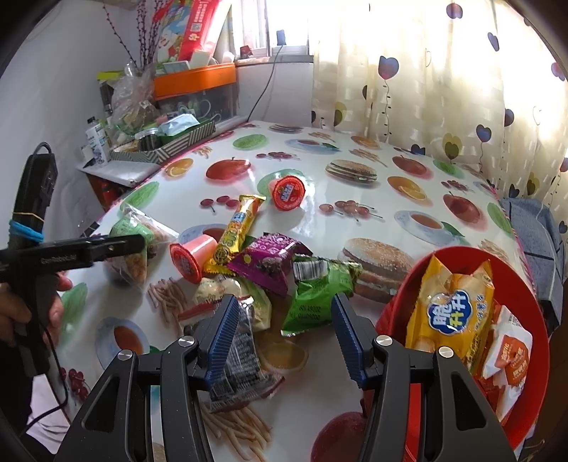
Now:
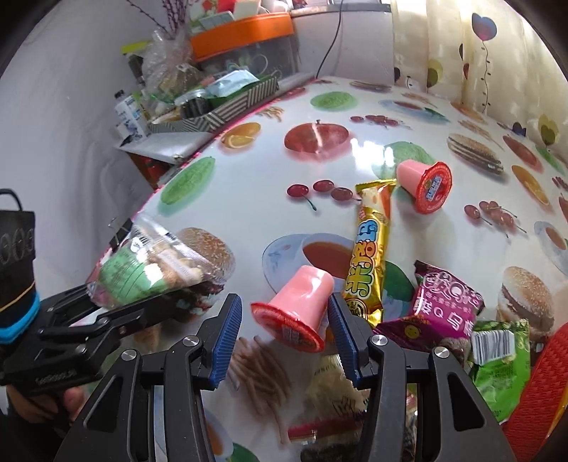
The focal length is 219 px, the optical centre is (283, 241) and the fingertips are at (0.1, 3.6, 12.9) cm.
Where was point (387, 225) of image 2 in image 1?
[252, 217]
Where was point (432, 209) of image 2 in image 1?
[290, 207]
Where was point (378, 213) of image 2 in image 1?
[248, 210]
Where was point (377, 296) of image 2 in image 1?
[236, 246]
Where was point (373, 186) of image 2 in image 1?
[251, 196]
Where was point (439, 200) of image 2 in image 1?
[294, 200]
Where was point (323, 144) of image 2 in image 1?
[230, 173]
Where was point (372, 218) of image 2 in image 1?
[243, 211]
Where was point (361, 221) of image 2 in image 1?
[235, 213]
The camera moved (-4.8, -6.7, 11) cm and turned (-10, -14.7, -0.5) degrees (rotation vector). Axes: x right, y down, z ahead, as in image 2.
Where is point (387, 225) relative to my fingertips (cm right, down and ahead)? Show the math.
In image 1: (252, 217)
Lens distortion: too large to triangulate
Estimated depth ≈ 14.2 cm
Right of the camera ≈ 7.3 cm
Down from the camera ≈ -1.1 cm
From the fingertips = (right, down, depth) - fingertips = (7.3, -1.1, 14.2) - (0.1, 3.6, 12.9) = (7.2, -4.7, 1.3) cm
Between the fingers? no
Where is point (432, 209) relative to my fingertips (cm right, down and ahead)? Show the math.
In image 1: (290, 207)
Lens distortion: too large to triangulate
Estimated depth ≈ 15.5 cm
Right of the camera ≈ 12.8 cm
Down from the camera ≈ -2.8 cm
From the fingertips = (right, down, depth) - fingertips = (12.8, -2.8, 15.5) - (0.1, 3.6, 12.9) = (12.7, -6.4, 2.6) cm
Between the fingers? no
